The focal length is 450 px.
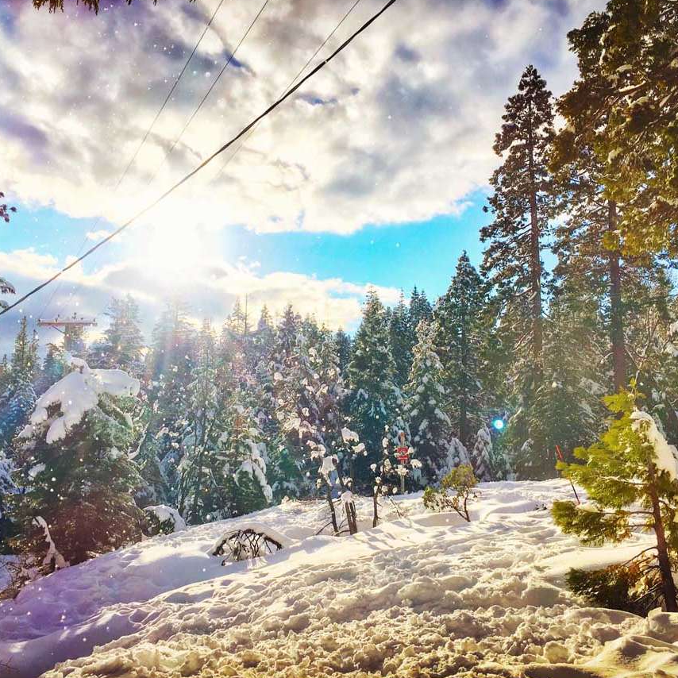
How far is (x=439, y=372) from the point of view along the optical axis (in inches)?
1275

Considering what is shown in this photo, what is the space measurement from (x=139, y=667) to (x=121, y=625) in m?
2.10

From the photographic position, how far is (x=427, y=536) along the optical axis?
8.93 metres

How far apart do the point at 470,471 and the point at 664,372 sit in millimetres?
22150

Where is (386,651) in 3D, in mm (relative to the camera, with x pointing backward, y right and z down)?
(-4230, 448, 2962)

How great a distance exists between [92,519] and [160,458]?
83.7 feet

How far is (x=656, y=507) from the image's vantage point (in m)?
4.29

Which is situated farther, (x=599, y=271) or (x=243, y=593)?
(x=599, y=271)

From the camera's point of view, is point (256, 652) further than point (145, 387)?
No

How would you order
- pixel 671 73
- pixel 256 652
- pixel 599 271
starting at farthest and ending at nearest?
pixel 599 271
pixel 671 73
pixel 256 652

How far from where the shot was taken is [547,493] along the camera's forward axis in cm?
1355

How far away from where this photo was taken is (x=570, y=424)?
70.9ft

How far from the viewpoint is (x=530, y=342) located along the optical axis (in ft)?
73.8

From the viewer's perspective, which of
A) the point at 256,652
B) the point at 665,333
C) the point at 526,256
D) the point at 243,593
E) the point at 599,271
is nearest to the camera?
the point at 256,652

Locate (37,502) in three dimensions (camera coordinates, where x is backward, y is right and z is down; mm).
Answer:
(-11992, -8049, 4368)

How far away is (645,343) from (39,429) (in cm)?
3506

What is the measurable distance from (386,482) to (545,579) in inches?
1078

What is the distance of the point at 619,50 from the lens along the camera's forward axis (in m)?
9.13

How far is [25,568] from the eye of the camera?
38.4 feet

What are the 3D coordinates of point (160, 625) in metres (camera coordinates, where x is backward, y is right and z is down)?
(-5.99, -2.39, 3.84)

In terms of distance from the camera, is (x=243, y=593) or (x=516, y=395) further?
(x=516, y=395)

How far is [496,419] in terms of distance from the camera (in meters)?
38.3

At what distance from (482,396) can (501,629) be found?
103 feet
